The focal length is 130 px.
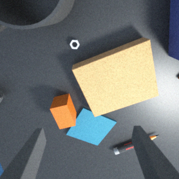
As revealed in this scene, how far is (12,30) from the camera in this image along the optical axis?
0.20 metres

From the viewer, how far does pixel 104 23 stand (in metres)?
0.20

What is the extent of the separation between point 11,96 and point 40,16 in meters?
0.15

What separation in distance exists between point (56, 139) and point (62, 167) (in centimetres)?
11.0

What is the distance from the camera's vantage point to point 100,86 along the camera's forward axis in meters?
0.22

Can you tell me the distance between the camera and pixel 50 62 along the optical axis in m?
0.23

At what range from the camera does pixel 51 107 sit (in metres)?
0.23

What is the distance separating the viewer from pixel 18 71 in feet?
0.76

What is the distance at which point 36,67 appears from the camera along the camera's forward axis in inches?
9.05

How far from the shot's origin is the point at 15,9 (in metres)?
0.17

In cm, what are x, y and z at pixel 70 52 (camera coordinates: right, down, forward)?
(-3.1, -6.1, 22.0)

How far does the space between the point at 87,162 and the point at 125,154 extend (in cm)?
10.4

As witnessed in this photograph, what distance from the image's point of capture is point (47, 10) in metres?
0.19

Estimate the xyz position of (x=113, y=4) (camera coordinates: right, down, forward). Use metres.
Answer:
(0.034, -0.121, 0.191)

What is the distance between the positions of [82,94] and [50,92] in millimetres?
60

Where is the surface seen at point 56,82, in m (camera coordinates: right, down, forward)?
(-0.060, -0.013, 0.245)

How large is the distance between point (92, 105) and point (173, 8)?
0.19 meters
